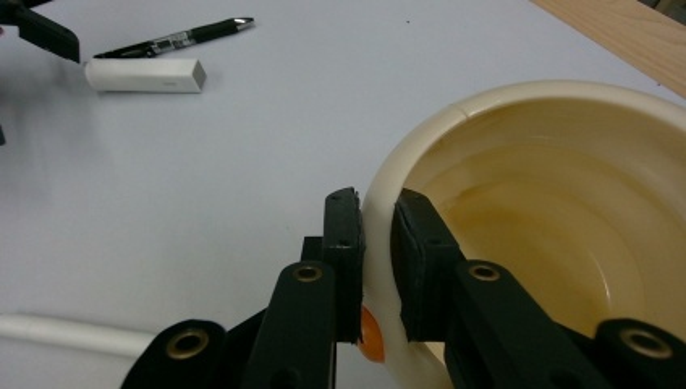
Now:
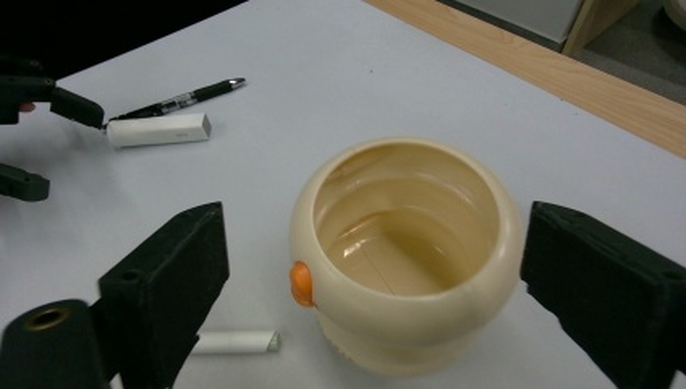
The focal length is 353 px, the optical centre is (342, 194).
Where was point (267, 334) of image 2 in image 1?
hidden
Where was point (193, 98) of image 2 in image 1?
[190, 38]
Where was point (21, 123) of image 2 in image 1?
[7, 49]
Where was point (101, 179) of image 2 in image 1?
[79, 126]
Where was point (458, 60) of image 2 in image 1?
[522, 16]
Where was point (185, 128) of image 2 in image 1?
[172, 76]
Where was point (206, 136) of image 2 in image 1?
[197, 88]
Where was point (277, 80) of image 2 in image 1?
[292, 22]
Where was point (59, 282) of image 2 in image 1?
[18, 244]
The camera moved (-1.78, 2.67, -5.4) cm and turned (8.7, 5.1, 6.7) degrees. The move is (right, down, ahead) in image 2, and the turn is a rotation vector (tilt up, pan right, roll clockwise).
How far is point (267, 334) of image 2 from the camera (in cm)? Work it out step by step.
Match in image 1: hidden, so can't triangulate
Estimated depth ~ 21.0 cm
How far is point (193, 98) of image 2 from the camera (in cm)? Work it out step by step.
Match in image 1: (190, 38)
Lens distortion: small
With the camera's turn undone = (190, 38) rotated by (-8.7, -5.1, -6.7) degrees = (146, 113)
Disparity in x = 146 - 193 = -47 px
Pixels from centre = 146 - 342 = -196 px
Depth = (focal length * move right - pixels from centre * move ahead) / disparity = (353 * (-1.78) - (-196) * (-5.4)) / (-47) = (-628.34 - 1058.4) / (-47) = -1686.74 / (-47) = 35.9 cm
